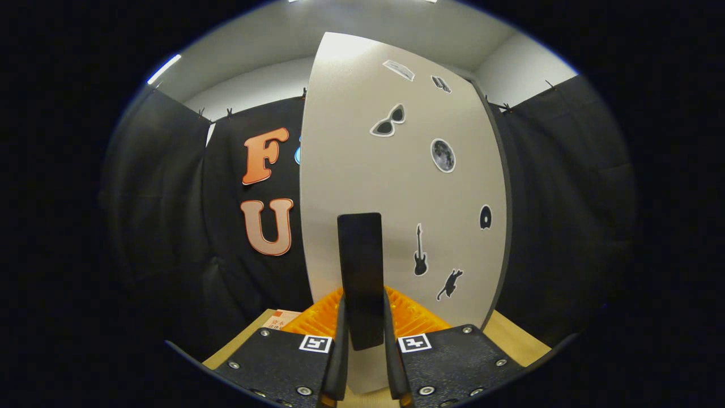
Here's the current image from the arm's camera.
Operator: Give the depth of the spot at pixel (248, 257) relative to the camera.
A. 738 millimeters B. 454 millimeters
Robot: A
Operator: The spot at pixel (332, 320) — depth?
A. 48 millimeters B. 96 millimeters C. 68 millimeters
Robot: B
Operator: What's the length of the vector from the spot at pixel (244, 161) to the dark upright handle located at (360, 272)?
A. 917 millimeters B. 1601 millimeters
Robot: A
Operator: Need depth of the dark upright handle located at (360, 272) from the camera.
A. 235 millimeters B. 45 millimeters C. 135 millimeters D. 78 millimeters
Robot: C
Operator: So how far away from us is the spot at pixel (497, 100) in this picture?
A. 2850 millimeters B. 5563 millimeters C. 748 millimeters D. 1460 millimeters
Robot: C
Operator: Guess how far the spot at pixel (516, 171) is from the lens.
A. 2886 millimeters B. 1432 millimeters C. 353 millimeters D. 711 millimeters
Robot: D
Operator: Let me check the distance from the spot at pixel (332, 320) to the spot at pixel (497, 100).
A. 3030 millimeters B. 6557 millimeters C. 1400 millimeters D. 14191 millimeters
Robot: C
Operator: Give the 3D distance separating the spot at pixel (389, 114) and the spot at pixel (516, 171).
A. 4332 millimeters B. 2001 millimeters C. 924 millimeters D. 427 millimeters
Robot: C
